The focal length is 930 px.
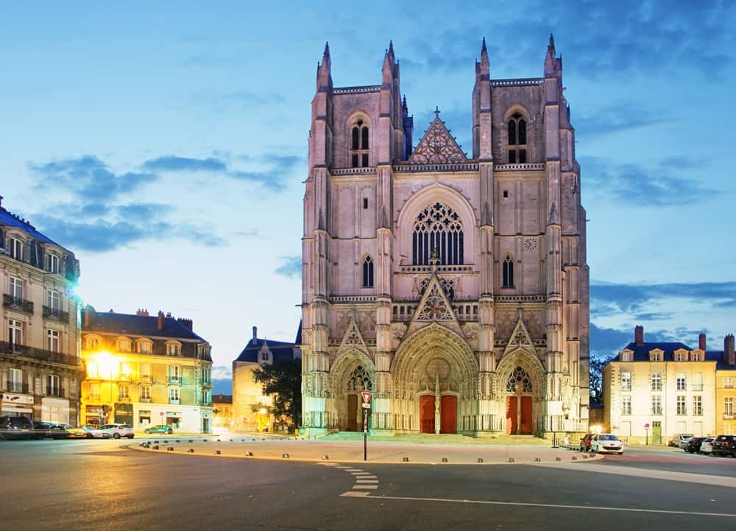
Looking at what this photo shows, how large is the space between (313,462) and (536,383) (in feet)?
106

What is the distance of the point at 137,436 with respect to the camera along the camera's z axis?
2594 inches

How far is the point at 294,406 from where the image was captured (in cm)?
7369

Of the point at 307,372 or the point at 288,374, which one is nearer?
the point at 307,372

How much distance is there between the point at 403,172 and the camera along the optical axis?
6116 cm

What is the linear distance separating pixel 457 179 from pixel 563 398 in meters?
15.6

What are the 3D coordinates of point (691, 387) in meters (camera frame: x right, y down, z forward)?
(25.44, 9.55, 73.25)

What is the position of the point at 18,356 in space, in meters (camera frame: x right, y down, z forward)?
(-18.20, 4.75, 48.44)

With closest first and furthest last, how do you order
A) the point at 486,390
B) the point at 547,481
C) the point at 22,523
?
the point at 22,523 < the point at 547,481 < the point at 486,390

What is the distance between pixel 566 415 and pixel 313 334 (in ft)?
53.5

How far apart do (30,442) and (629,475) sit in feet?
83.6

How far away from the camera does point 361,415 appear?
6097cm

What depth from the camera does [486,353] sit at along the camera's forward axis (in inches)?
2239

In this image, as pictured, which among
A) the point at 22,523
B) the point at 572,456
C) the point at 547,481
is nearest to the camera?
the point at 22,523

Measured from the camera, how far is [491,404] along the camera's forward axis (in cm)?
5656

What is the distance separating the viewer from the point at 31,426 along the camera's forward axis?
142 ft

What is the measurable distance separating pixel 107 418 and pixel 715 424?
47493 millimetres

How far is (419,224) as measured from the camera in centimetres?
6138

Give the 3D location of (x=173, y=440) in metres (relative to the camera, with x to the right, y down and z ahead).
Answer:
(-10.01, 9.00, 47.88)

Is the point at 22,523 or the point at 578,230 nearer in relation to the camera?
the point at 22,523

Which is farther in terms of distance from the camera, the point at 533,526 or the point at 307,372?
the point at 307,372

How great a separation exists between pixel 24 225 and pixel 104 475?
36.9 metres

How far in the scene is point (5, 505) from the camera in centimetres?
1428
